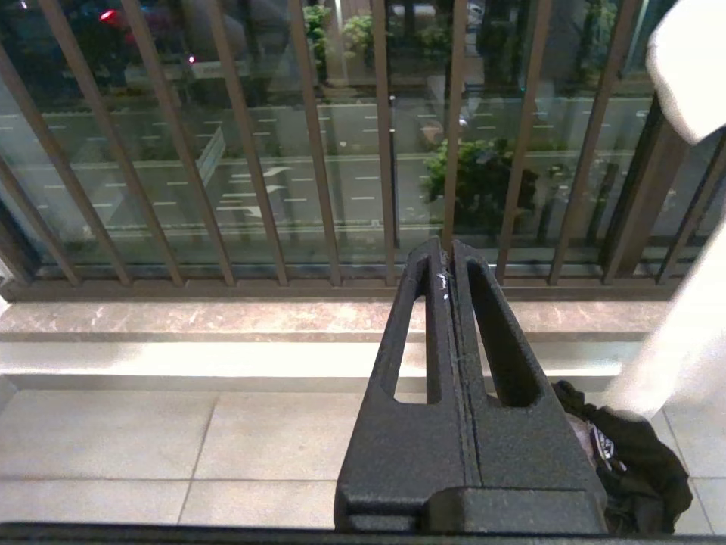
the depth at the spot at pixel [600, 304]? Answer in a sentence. The spot at pixel [600, 304] is at a depth of 111.0 cm.
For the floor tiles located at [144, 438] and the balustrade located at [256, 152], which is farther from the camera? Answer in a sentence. As for the floor tiles located at [144, 438] and the balustrade located at [256, 152], the farther away is the floor tiles.
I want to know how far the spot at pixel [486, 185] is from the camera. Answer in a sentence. In camera coordinates, the spot at pixel [486, 185] has a depth of 97.2 cm.
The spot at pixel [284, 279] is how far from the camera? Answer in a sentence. Seen from the camera, the spot at pixel [284, 279] lies at a depth of 114.9 cm.
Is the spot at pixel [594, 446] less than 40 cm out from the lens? nope
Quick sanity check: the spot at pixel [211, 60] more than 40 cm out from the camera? yep
